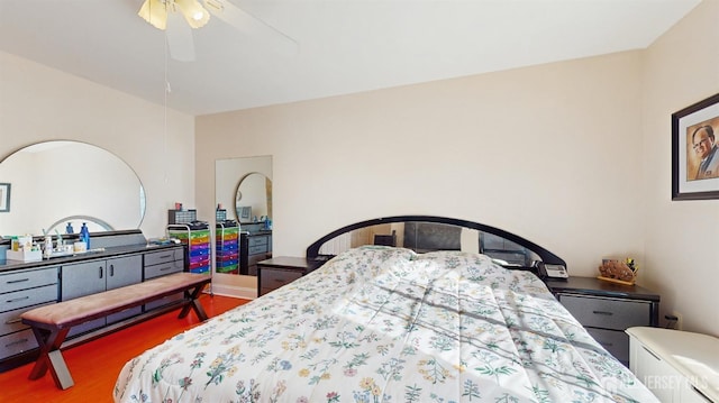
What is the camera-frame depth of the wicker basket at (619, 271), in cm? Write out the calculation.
Edge pixels: (598, 268), (636, 273)
Actual span across the view ≈ 30.9 cm
Span in pixels = √((636 - 598)² + (273 - 268)²) = 38 px
Focal length ≈ 310 px
Distance from the camera = focal length × actual span / span in pixels = 310 × 30.9 / 38 = 252.1 cm
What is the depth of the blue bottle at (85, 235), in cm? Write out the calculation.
Edge pixels: (84, 222), (85, 249)
Actual span across the view ≈ 26.7 cm
Span in pixels = √((85 - 84)² + (249 - 222)²) = 27 px
Distance from the camera = focal length × actual span / span in pixels = 310 × 26.7 / 27 = 306.6 cm
